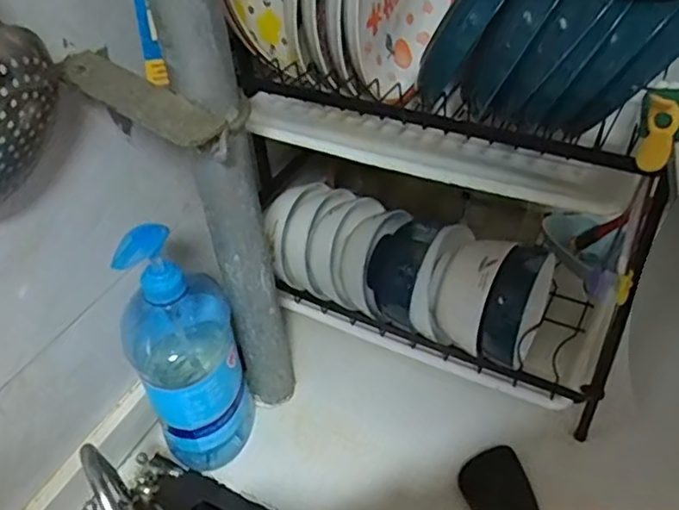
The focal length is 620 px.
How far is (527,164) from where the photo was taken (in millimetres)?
527

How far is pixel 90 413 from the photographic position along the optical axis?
613 millimetres

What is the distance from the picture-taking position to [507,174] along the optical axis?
0.520m

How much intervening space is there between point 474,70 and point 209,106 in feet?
0.715

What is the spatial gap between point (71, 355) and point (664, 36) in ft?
1.791

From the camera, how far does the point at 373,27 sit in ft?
1.825

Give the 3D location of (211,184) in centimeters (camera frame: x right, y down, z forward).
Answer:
(-10.3, -5.6, 50.0)

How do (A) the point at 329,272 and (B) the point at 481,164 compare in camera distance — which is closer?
(B) the point at 481,164

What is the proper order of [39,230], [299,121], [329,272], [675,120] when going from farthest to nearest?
[329,272] > [299,121] > [39,230] > [675,120]

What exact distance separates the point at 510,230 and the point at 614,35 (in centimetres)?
38.2

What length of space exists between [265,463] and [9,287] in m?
0.306

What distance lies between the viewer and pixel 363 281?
2.241ft

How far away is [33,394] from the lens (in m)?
0.540

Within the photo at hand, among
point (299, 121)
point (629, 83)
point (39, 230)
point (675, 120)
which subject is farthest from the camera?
point (299, 121)

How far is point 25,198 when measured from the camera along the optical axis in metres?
0.490

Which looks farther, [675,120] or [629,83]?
[629,83]

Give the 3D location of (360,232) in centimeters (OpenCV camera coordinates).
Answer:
(2.3, -2.5, 68.4)

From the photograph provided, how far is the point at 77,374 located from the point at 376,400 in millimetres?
312

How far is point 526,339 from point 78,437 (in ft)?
1.550

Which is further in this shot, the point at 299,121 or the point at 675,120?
the point at 299,121

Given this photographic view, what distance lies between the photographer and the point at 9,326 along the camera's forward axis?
0.509 meters

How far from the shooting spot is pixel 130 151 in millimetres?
566

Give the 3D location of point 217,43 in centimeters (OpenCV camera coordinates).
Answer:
(-8.4, -14.6, 42.9)
